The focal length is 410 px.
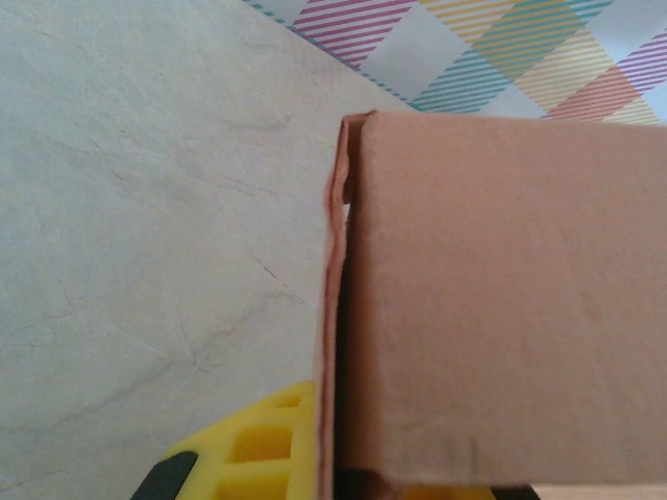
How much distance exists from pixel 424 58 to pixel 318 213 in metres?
0.272

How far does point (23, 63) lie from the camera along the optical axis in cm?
19.6

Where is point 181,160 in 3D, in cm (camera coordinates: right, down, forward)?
(-8.2, -5.1, 22.9)

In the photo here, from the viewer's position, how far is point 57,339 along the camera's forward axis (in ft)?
0.506

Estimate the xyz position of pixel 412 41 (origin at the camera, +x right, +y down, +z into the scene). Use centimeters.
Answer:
(8.9, -22.1, 42.8)

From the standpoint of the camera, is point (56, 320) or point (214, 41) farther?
point (214, 41)

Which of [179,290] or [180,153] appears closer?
[179,290]

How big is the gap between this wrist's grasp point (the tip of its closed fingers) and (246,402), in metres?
0.110

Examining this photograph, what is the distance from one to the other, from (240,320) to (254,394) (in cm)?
3.7

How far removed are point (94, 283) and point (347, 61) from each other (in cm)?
36.4

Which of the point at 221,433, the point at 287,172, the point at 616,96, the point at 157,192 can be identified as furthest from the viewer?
the point at 616,96

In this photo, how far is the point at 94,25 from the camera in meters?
0.234

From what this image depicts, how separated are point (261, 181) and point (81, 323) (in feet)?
0.443

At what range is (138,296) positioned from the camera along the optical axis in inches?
7.10

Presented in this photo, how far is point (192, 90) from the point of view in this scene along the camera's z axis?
0.851 feet

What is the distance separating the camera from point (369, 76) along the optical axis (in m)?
0.457

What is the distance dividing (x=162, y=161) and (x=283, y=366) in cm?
12.7

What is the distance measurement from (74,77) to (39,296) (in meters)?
0.122

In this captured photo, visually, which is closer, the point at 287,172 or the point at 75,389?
the point at 75,389

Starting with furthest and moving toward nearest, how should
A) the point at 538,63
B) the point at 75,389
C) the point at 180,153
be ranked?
the point at 538,63 > the point at 180,153 > the point at 75,389

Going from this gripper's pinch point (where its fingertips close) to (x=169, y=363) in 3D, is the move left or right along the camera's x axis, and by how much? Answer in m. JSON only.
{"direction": "left", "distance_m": 0.069}

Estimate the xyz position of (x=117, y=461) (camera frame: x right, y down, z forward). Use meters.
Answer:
(-0.077, 0.077, 0.148)

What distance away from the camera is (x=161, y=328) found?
7.10 inches

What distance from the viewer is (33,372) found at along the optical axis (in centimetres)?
14.5

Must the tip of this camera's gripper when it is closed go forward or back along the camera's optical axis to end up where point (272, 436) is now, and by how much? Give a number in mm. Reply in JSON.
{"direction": "back", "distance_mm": 23}

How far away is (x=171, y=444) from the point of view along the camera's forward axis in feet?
0.532

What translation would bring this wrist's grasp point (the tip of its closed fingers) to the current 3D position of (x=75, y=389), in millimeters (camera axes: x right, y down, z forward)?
(-95, 16, 58)
